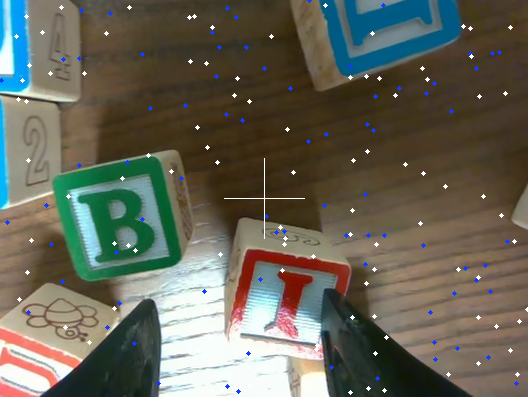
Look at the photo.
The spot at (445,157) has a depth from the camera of five inches.
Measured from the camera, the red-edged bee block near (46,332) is four inches away.
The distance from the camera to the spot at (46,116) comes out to four inches.
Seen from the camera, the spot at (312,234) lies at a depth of five inches.
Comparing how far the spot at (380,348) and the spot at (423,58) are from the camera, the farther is the spot at (423,58).
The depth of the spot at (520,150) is five inches.
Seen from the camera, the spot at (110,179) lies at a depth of three inches.
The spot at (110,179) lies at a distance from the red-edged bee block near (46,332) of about two inches.
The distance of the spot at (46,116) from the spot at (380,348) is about four inches.
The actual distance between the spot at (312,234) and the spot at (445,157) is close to two inches.
